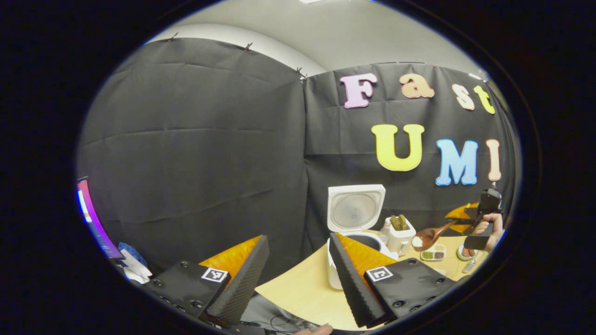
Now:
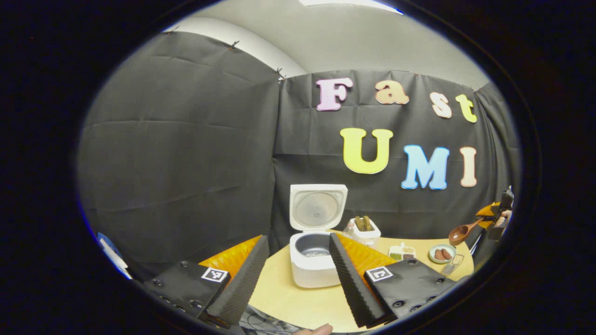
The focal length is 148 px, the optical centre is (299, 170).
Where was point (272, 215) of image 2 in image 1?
[306, 217]
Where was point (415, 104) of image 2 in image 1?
[441, 97]
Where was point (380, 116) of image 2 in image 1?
[409, 110]
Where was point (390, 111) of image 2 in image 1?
[419, 105]
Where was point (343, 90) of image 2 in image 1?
[368, 85]
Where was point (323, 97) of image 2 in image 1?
[350, 94]
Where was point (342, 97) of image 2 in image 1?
[368, 93]
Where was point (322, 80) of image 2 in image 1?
[345, 77]
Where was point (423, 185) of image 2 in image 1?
[456, 180]
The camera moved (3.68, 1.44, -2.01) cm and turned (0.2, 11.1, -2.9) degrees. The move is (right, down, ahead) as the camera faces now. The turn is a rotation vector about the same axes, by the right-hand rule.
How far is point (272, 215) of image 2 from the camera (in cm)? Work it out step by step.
In image 1: (306, 217)
Lens distortion: too large to triangulate
Depth ≈ 125.0 cm
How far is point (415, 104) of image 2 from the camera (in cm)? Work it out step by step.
In image 1: (441, 97)
Lens distortion: too large to triangulate
Depth ≈ 72.4 cm
